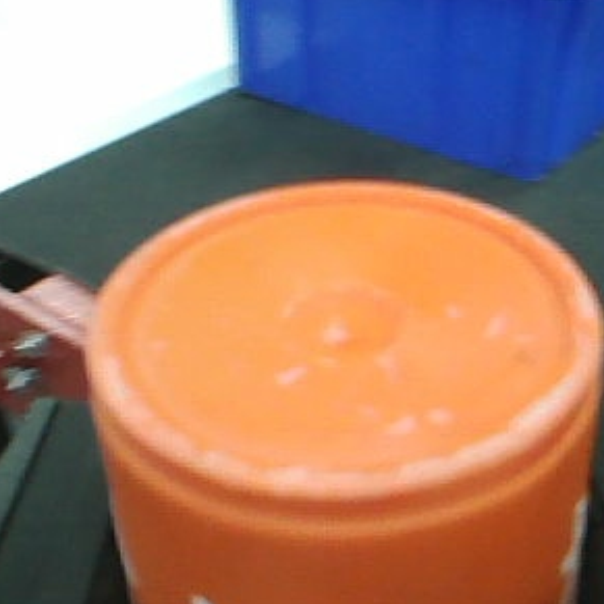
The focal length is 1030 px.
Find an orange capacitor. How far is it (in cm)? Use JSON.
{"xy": [345, 428], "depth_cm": 7.8}
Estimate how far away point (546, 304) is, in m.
0.09
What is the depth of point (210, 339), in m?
0.09
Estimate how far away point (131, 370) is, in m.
0.08
